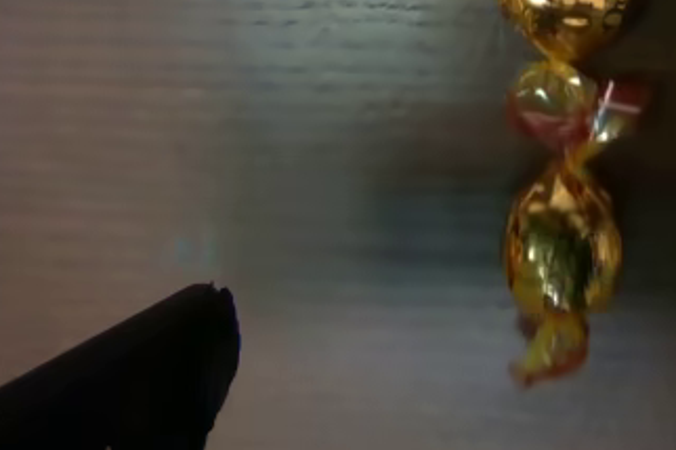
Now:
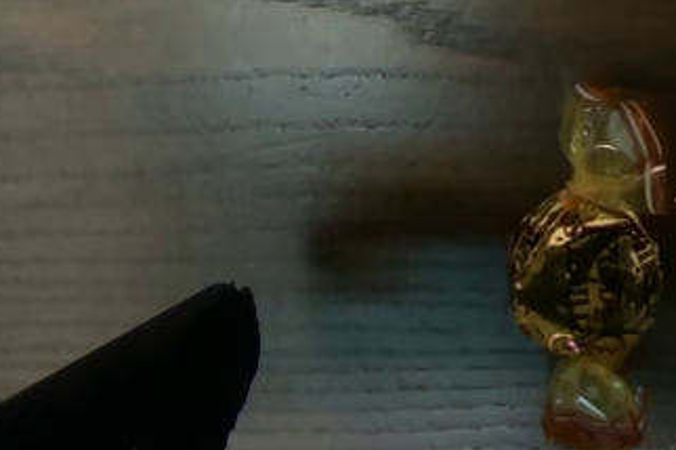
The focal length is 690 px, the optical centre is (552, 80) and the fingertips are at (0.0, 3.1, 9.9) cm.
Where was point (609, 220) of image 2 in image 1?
out of view
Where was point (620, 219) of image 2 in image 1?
out of view
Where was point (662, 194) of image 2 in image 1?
out of view
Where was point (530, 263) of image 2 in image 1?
out of view
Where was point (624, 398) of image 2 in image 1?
[581, 94]
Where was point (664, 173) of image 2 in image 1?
out of view
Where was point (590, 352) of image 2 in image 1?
[559, 35]
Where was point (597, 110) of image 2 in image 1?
out of view
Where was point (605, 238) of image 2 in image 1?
out of view
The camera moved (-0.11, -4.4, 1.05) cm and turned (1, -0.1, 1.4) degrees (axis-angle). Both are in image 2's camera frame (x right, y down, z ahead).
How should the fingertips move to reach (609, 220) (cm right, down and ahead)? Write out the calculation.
Same point in image 1: out of view, so can't triangulate
Estimated depth: about 9.7 cm
Right of the camera = (x - centre x) * depth / focal length = (609 - 552) * 9.7 / 690 = 0.8 cm
Down from the camera = (y - centre y) * depth / focal length = (220 - 80) * 9.7 / 690 = 2.0 cm
From the fingertips = (right, down, depth) - fingertips = (0.8, 2.0, 9.7) - (0.0, 3.1, 9.9) = (0.8, -1.1, -0.2) cm
Between the fingers? maybe
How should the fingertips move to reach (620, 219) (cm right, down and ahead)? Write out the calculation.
Same point in image 1: out of view, so can't triangulate
Estimated depth: about 9.7 cm
Right of the camera = (x - centre x) * depth / focal length = (620 - 552) * 9.7 / 690 = 1.0 cm
Down from the camera = (y - centre y) * depth / focal length = (219 - 80) * 9.7 / 690 = 2.0 cm
From the fingertips = (right, down, depth) - fingertips = (1.0, 2.0, 9.7) - (0.0, 3.1, 9.9) = (1.0, -1.1, -0.2) cm
Between the fingers? maybe
